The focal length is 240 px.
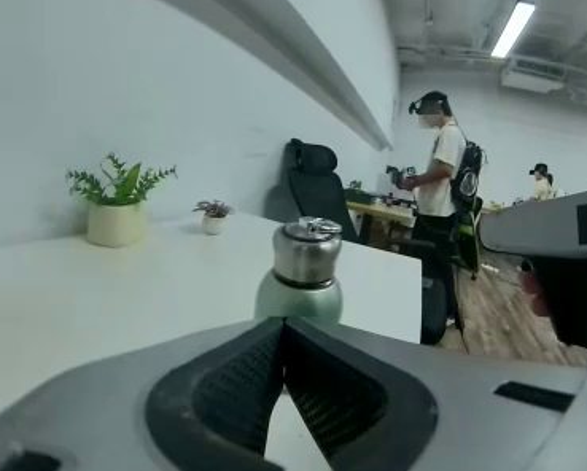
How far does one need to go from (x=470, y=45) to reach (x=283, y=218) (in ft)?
13.019

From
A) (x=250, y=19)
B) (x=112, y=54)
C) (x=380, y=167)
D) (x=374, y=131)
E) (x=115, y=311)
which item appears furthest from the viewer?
(x=380, y=167)

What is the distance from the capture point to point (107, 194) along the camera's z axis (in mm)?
381

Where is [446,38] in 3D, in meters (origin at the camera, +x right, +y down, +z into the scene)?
(2.314, -2.775, 2.487)

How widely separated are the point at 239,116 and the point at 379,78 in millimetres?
1884

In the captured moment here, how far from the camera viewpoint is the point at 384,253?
0.587 m

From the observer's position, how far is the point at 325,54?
2.998 feet

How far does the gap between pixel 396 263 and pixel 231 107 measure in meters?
0.675

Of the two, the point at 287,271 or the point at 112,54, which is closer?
the point at 287,271

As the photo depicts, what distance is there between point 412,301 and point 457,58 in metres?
4.346

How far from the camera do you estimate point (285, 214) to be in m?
1.232

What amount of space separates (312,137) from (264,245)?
0.977 metres

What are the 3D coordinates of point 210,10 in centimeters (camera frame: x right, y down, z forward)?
(-23.6, -64.8, 48.9)

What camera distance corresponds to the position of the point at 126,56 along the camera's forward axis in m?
0.364

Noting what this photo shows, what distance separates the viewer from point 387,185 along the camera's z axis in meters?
2.631

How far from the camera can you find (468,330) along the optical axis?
4.935 ft

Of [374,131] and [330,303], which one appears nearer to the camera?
[330,303]

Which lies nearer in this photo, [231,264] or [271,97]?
[231,264]

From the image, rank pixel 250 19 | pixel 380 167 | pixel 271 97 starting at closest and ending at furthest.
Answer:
pixel 250 19 < pixel 271 97 < pixel 380 167

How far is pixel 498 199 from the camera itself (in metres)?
3.356

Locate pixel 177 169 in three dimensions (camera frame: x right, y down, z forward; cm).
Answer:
(-31.8, -17.5, 59.3)

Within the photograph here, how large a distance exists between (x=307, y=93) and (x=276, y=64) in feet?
1.077

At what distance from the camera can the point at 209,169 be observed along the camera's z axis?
69.6 cm
